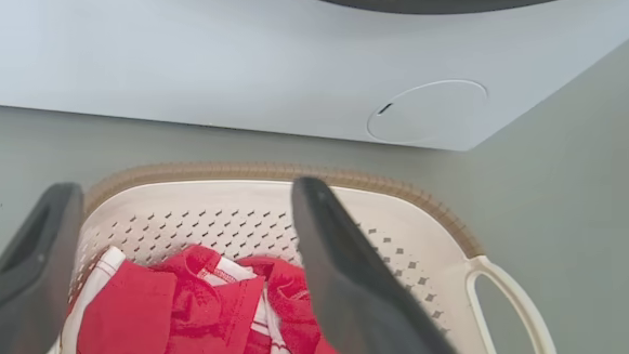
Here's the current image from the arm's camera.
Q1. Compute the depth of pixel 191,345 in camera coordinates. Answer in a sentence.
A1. The distance from the camera to pixel 191,345 is 38.1 centimeters.

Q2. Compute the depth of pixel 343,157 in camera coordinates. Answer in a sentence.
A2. The distance from the camera to pixel 343,157 is 60.3 centimeters.

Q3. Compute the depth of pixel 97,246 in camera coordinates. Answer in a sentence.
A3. The distance from the camera to pixel 97,246 is 35.0 centimeters.

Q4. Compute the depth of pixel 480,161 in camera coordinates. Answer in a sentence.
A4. The distance from the camera to pixel 480,161 is 70.3 centimeters.

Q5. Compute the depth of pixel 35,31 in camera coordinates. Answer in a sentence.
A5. The distance from the camera to pixel 35,31 is 34.8 centimeters.

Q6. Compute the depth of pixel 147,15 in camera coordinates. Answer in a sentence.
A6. The distance from the camera to pixel 147,15 is 35.8 centimeters.

